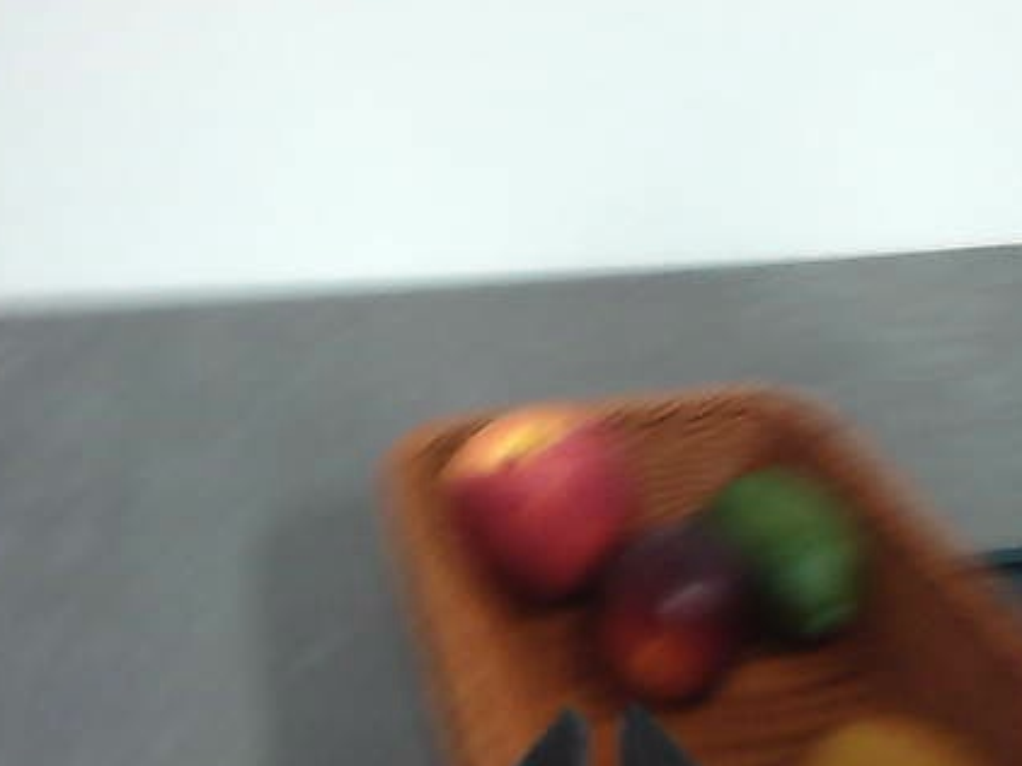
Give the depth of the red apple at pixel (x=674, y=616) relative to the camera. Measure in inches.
14.8
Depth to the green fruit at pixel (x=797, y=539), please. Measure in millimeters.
413
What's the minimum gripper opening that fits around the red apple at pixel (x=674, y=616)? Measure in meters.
0.053
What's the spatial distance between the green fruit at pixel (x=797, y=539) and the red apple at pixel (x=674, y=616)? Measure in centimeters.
6.7
